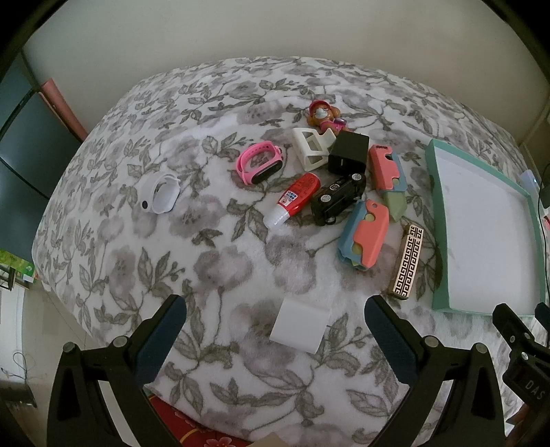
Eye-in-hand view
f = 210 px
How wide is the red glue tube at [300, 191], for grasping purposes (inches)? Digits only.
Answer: 1.0
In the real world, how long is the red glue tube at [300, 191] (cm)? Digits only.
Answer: 7.6
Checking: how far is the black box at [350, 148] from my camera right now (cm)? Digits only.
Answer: 20.7
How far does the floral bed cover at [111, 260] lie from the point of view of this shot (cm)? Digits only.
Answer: 23.3
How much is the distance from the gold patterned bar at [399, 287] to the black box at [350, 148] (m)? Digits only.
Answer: 0.154
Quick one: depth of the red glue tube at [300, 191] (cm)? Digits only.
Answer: 21.4
